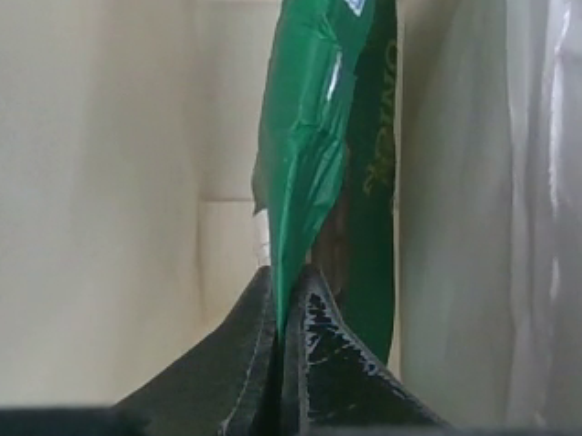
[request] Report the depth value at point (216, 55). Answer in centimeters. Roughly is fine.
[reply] 38 cm.
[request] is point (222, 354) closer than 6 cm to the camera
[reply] No.
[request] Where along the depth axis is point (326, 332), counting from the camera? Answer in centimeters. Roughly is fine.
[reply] 11 cm.
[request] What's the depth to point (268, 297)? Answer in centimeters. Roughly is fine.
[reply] 13 cm.
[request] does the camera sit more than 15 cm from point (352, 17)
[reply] No.
